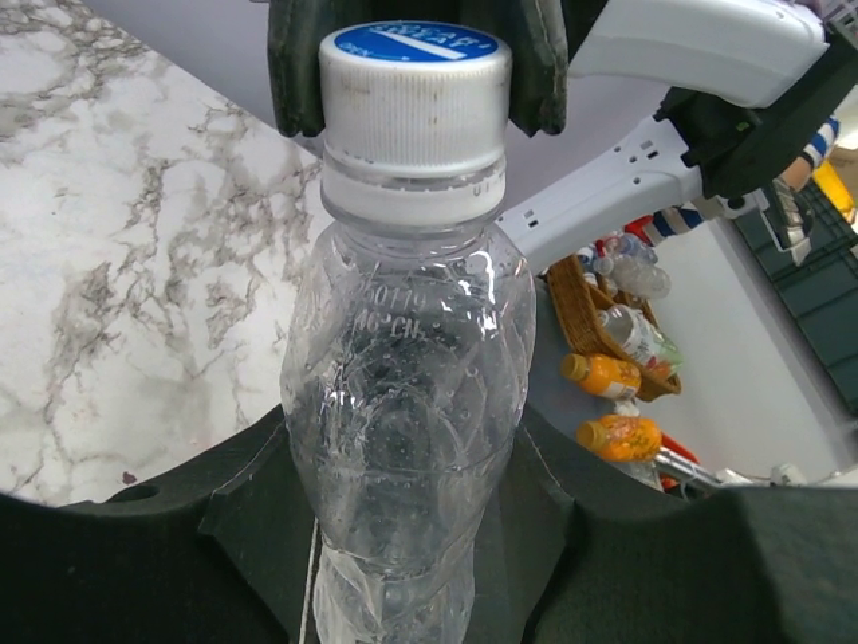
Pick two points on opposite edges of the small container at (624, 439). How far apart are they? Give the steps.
Real size ≈ 6.2 cm
Opposite edges: (619, 416), (619, 460)
Size in the image = 460 - 416 = 44 px
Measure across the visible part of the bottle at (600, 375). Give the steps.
Real size ≈ 5.9 cm
Opposite edges: (596, 394), (605, 356)
Size in the image = sqrt((605 - 596)^2 + (394 - 356)^2) = 39 px
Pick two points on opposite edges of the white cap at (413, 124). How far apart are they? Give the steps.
Real size ≈ 2.7 cm
Opposite edges: (326, 124), (506, 124)
Size in the image = 506 - 326 = 180 px
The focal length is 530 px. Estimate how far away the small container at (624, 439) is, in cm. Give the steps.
Distance from the camera = focal length * real size / size in the image = 530 * 6.2 / 44 = 74.7 cm
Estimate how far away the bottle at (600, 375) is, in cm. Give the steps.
Distance from the camera = focal length * real size / size in the image = 530 * 5.9 / 39 = 80.2 cm
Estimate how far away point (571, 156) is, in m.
0.749
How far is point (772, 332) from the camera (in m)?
1.542
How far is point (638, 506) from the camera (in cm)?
6.7
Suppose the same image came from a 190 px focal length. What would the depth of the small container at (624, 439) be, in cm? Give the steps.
Distance from the camera = focal length * real size / size in the image = 190 * 6.2 / 44 = 26.8 cm
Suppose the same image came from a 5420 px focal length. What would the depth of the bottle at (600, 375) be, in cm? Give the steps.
Distance from the camera = focal length * real size / size in the image = 5420 * 5.9 / 39 = 819.9 cm
